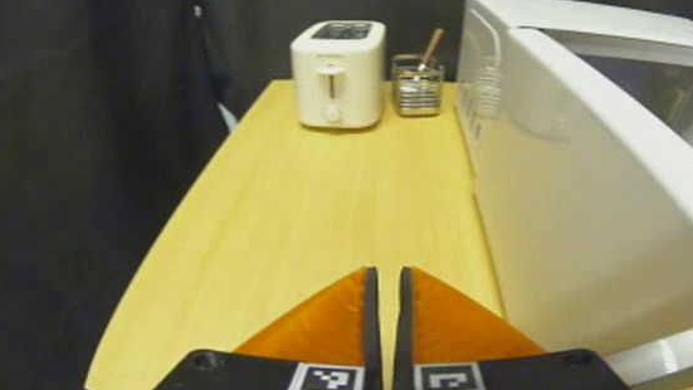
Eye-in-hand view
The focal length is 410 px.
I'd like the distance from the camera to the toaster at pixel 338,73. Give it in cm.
51.3 cm, roughly.

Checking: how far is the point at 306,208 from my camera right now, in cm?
About 45.2 cm.

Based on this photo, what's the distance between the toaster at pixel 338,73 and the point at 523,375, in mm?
About 498 mm apart.

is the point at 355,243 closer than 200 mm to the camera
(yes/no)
No.

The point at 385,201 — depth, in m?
Roughly 0.463 m.

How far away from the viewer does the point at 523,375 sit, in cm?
I'd estimate 7.4 cm.

